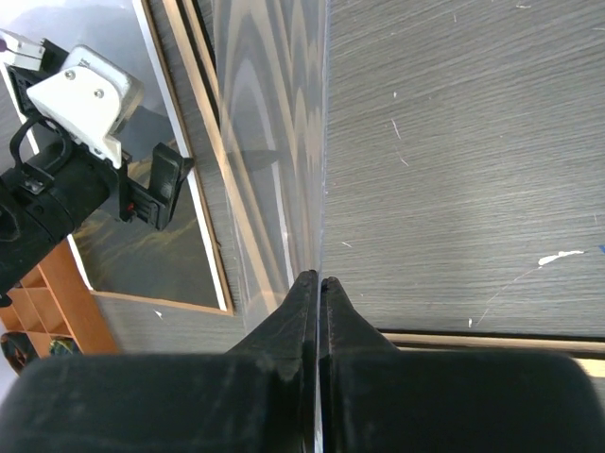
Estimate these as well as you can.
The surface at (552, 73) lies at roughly 24.3 centimeters from the camera.
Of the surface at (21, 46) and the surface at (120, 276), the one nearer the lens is the surface at (21, 46).
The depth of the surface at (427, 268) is 33.6 centimeters.
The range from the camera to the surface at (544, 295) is 29.2 centimeters.
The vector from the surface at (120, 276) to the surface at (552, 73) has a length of 56.4 centimeters.
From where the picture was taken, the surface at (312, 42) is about 31.8 centimeters away.
